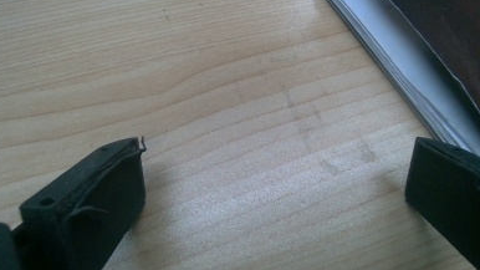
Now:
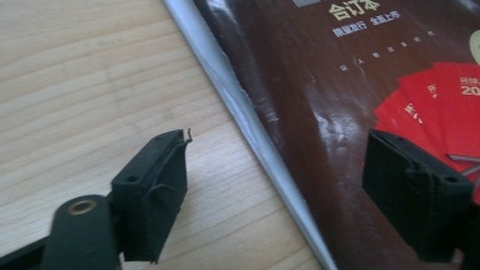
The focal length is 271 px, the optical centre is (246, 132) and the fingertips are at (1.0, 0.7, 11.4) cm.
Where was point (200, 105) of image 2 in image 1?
[405, 143]
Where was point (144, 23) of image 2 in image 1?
[319, 36]
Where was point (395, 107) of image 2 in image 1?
out of view
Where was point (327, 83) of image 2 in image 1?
out of view
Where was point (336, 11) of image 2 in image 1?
out of view
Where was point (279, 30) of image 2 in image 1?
out of view
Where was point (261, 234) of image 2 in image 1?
out of view
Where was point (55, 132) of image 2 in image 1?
[238, 166]
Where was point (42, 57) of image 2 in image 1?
[214, 75]
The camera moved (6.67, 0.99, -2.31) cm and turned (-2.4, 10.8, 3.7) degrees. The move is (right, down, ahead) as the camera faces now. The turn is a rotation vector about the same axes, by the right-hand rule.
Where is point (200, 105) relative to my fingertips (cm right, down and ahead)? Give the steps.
In image 1: (405, 143)
Lens distortion: small
Without the rotation = (405, 143) rotated by (2.4, -10.8, -3.7) degrees = (343, 123)
Parallax in x = 343 − 200 = 143 px
Pixels from centre = 343 − 246 = 97 px
Depth = (focal length × move right − pixels from centre × move ahead) ÷ parallax = (271 × 6.67 − 97 × (-2.31)) ÷ 143 = (1807.57 − (-224.07)) ÷ 143 = 2031.64 ÷ 143 = 14.2 cm
Right of the camera = (x − centre x) × depth ÷ focal length = (200 − 246) × 14.2 ÷ 271 = -2.4 cm
Down from the camera = (y − centre y) × depth ÷ focal length = (105 − 132) × 14.2 ÷ 271 = -1.4 cm
Offset = (right, down, depth) − fingertips = (-2.4, -1.4, 14.2) − (1.0, 0.7, 11.4) = (-3.4, -2.1, 2.8) cm
Between the fingers? no
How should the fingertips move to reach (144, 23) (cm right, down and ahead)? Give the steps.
In image 1: (319, 36)
Lens distortion: small
Without the rotation = (319, 36) rotated by (2.4, -10.8, -3.7) degrees = (260, 23)
Parallax in x = 260 − 144 = 116 px
Pixels from centre = 260 − 246 = 14 px
Depth = (focal length × move right − pixels from centre × move ahead) ÷ parallax = (271 × 6.67 − 14 × (-2.31)) ÷ 116 = (1807.57 − (-32.34)) ÷ 116 = 1839.91 ÷ 116 = 15.9 cm
Right of the camera = (x − centre x) × depth ÷ focal length = (144 − 246) × 15.9 ÷ 271 = -6.0 cm
Down from the camera = (y − centre y) × depth ÷ focal length = (23 − 132) × 15.9 ÷ 271 = -6.4 cm
Offset = (right, down, depth) − fingertips = (-6.0, -6.4, 15.9) − (1.0, 0.7, 11.4) = (-7.0, -7.1, 4.5) cm
Between the fingers? no
